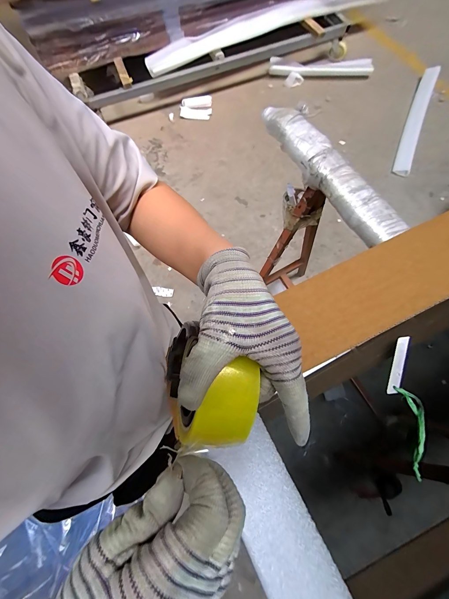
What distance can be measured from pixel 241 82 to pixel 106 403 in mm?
2600

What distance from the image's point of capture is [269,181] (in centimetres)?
171.4

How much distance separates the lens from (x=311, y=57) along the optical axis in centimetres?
205.7

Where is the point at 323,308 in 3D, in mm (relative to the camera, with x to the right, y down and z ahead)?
(149, 14, 391)

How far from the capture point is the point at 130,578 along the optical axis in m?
0.124

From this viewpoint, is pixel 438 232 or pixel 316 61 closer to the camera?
pixel 438 232

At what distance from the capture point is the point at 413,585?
372 millimetres

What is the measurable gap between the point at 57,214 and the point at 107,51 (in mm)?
2321

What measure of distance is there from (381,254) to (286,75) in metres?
2.230

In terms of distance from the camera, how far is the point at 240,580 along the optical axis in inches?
41.06

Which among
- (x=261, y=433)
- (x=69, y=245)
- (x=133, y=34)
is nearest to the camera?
(x=69, y=245)

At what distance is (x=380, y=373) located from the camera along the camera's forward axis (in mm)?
1224

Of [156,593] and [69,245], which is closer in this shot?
[156,593]

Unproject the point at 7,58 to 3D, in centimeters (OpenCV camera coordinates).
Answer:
(-14.2, -15.8, 17.1)

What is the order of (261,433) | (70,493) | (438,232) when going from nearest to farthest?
1. (70,493)
2. (261,433)
3. (438,232)

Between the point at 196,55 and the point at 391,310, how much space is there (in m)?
2.301

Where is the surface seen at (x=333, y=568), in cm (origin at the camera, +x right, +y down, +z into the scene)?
(14.4, 35.4, 34.4)

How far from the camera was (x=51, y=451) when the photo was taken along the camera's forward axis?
186mm

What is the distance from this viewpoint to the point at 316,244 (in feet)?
5.038

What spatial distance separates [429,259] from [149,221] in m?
0.424

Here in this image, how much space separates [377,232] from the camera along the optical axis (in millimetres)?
571

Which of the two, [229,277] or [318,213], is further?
[318,213]

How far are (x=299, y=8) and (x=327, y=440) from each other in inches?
105.19
